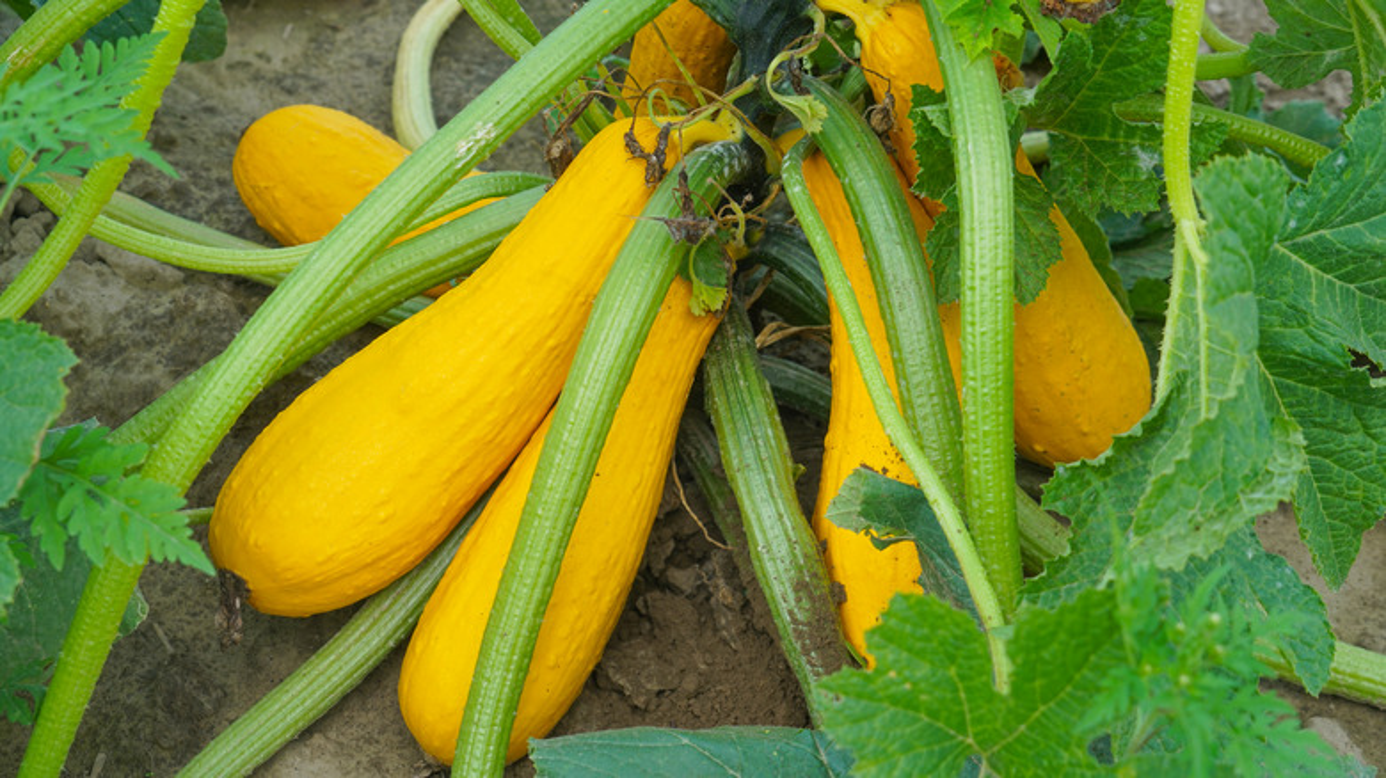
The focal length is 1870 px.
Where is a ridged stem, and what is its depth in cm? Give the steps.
Location: (576, 453)
Edges: (459, 773), (699, 150)
Span in pixels = √((699 − 459)² + (773 − 150)²) = 668 px
Real span ≈ 21.9 cm
Distance = focal length × real span ÷ span in pixels = 1870 × 21.9 ÷ 668 = 61.3 cm
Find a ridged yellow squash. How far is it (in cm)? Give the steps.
Location: (430, 404)
Edges: (249, 599), (704, 123)
Span in pixels = √((704 − 249)² + (599 − 123)²) = 658 px
Real span ≈ 23.7 cm
Distance = focal length × real span ÷ span in pixels = 1870 × 23.7 ÷ 658 = 67.4 cm
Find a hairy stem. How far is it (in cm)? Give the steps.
Location: (1235, 128)
Edges: (1116, 103), (1328, 153)
Span in pixels = √((1328 − 1116)² + (153 − 103)²) = 218 px
Real span ≈ 8.2 cm
Distance = focal length × real span ÷ span in pixels = 1870 × 8.2 ÷ 218 = 70.3 cm
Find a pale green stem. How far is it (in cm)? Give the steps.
Location: (898, 420)
Edges: (786, 158), (1010, 675)
Span in pixels = √((1010 − 786)² + (675 − 158)²) = 563 px
Real span ≈ 17.6 cm
Distance = focal length × real span ÷ span in pixels = 1870 × 17.6 ÷ 563 = 58.5 cm
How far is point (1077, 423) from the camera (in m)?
0.710
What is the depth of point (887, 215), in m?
0.647
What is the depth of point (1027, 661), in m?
0.481
